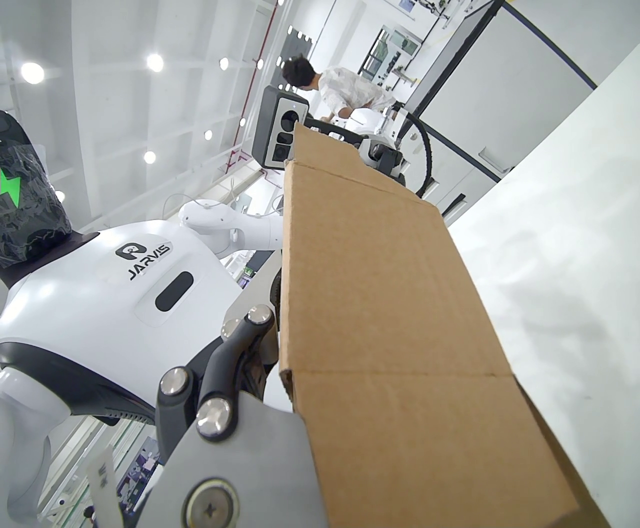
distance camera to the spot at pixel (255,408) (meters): 0.06
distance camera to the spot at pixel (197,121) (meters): 4.99
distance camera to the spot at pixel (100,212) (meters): 3.93
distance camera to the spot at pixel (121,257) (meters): 0.31
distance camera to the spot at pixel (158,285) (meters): 0.31
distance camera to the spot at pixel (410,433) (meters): 0.06
